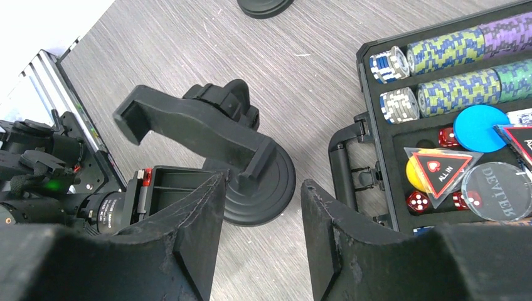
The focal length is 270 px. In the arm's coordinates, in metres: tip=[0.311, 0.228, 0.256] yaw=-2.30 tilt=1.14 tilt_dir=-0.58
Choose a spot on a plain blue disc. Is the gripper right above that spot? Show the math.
Plain blue disc: at (477, 136)
Spot straight below the gripper: (261, 182)
Offset right in the picture ≈ 0.172 m
Offset up in the picture ≈ 0.060 m
Picture right, in the arm's axes = (cos(yaw), sin(yaw)) = (cos(-2.30), sin(-2.30)) = (-0.666, -0.746)
Picture up, in the arm's axes = (-sin(yaw), cos(yaw)) = (0.746, -0.666)
Move = offset right × picture right + offset up × picture up = 0.172 × (-0.666, -0.746) + 0.060 × (0.746, -0.666) = (-0.070, -0.168) m
Target = tip + move = (0.311, 0.228) + (-0.070, -0.168) = (0.241, 0.060) m
Distance to move = √((-0.070)² + (-0.168)²) = 0.182 m
Lined up (within 0.02 m)? 0.182 ≥ 0.02, so no
